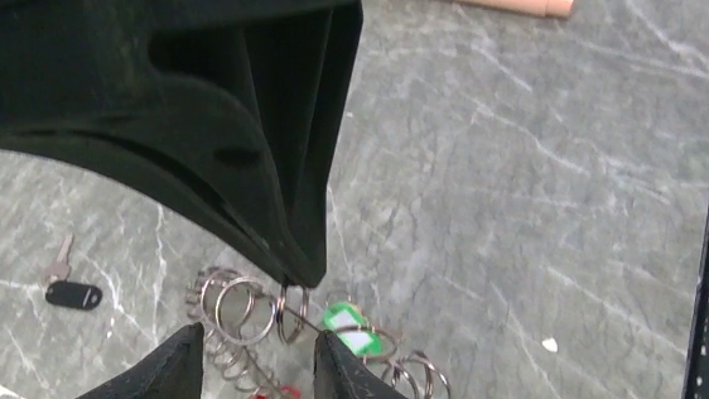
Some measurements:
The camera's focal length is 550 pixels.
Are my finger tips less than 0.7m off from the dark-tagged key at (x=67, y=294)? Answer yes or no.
yes
